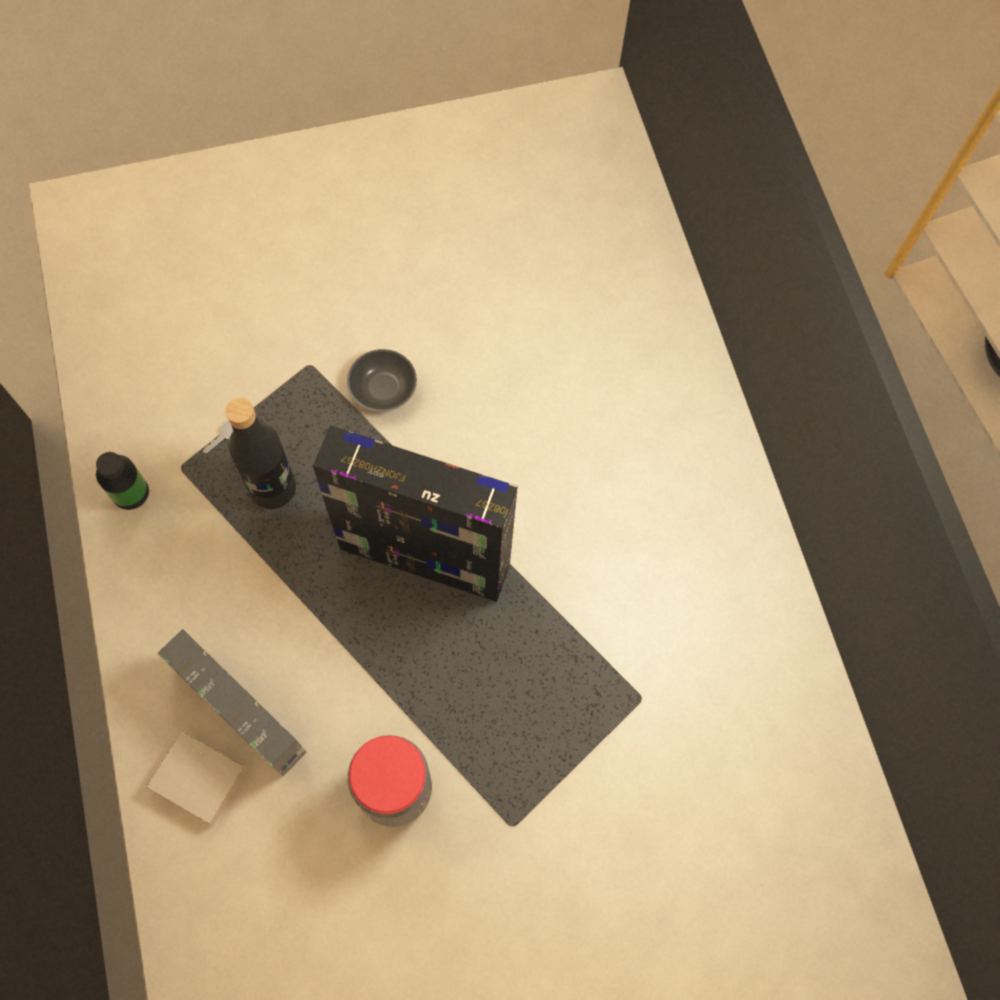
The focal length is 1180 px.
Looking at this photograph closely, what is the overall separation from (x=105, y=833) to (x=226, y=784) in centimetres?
79.8

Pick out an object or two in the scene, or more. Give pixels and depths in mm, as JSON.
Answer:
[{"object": "key", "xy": [221, 437], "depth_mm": 1523}, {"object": "bowl", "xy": [381, 380], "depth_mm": 1558}]

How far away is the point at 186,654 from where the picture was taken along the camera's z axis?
133.7 centimetres

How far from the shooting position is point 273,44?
8.612 ft

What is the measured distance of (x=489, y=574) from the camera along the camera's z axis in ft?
4.46

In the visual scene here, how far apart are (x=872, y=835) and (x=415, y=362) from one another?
819 mm

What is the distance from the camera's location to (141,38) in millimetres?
2623

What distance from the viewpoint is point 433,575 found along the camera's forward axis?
1.44 metres

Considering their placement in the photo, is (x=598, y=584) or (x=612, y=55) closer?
(x=598, y=584)

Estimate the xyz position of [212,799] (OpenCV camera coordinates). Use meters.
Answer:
(-0.329, 0.342, 1.343)

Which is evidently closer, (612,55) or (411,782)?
(411,782)

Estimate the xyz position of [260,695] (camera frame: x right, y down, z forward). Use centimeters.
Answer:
(-28.7, 23.4, 141.0)

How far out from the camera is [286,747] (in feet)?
4.27

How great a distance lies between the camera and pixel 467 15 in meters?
2.67

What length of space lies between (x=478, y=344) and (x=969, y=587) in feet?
2.43

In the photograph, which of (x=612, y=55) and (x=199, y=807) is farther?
(x=612, y=55)

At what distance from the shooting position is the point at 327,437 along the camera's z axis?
4.038ft

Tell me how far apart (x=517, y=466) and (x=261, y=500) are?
0.33 m
